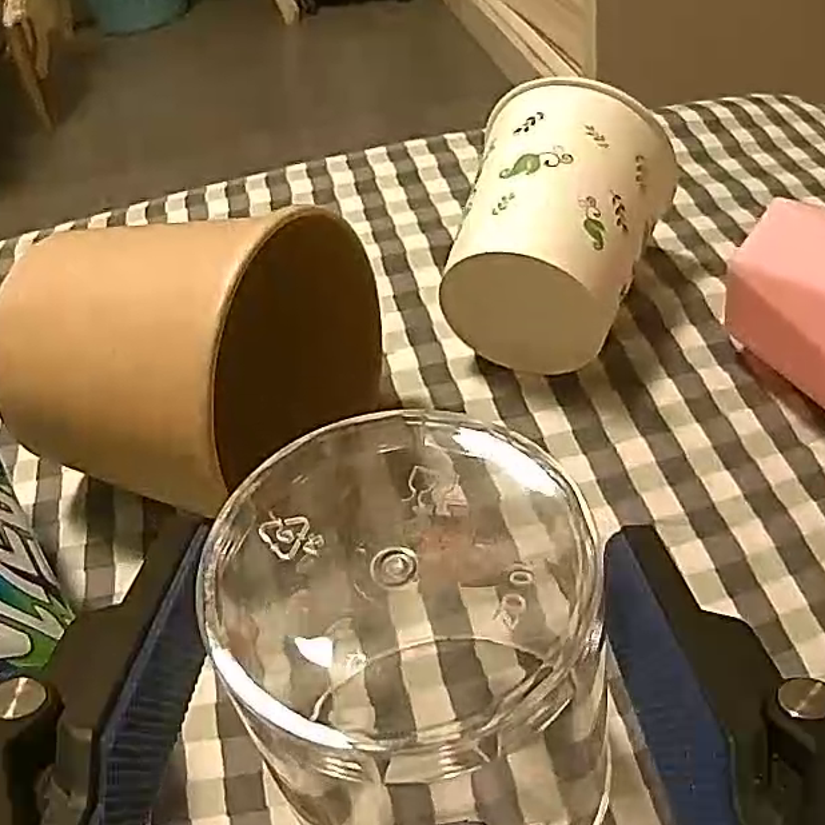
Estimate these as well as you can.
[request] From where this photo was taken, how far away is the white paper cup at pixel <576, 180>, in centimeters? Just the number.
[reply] 24
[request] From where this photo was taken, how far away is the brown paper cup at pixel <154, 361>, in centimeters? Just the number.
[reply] 17
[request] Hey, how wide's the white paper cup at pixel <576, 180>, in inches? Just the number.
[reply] 2
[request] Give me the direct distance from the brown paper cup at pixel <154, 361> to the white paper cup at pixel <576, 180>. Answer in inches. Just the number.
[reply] 5
